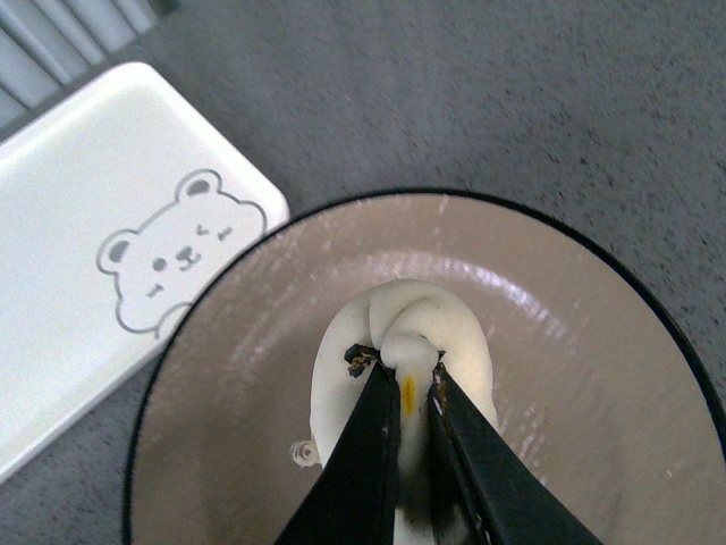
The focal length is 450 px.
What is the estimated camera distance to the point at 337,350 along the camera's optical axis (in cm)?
10.7

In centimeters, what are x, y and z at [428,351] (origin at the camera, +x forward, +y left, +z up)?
(9.1, -1.3, -1.4)

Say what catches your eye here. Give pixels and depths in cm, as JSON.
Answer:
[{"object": "plate", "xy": [568, 375], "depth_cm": 18.0}, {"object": "tray", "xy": [101, 192], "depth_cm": 34.6}, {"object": "white pleated bun", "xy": [456, 330], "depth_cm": 9.9}]

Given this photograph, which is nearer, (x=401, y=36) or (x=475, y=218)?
(x=475, y=218)

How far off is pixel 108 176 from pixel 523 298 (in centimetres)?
32.5

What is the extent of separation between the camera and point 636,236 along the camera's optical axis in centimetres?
23.2

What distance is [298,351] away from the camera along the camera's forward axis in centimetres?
21.6

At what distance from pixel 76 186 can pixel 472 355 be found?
37.0 cm

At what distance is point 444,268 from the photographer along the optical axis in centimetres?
20.7

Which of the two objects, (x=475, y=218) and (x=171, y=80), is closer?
(x=475, y=218)

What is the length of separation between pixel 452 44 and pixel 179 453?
317mm

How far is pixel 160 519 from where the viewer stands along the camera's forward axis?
17.0 centimetres

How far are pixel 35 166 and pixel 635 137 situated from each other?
1.480 feet

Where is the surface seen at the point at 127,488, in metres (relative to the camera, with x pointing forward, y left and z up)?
(0.176, 0.092, -0.082)

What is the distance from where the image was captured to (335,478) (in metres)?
0.066

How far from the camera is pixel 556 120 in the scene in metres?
0.277

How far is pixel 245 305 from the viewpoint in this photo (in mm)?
214

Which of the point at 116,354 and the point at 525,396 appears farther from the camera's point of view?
the point at 116,354
